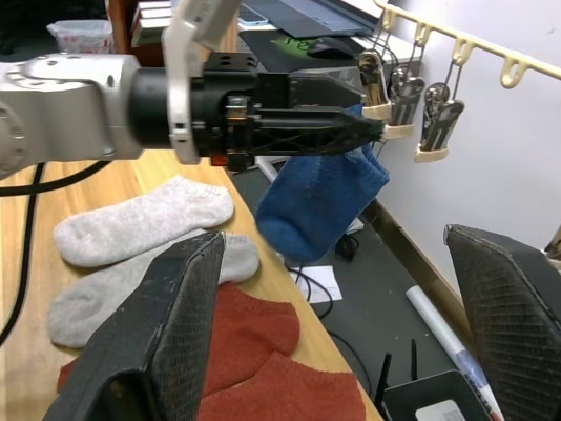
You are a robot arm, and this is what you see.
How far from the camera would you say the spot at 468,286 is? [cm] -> ~9.5 cm.
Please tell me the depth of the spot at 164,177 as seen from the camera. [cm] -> ~48.4 cm.
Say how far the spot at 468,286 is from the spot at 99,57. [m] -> ~0.221 m.
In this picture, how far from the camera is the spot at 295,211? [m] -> ~0.337 m.
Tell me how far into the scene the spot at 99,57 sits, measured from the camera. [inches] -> ~9.0 in.
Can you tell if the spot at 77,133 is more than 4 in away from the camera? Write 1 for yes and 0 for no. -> 1
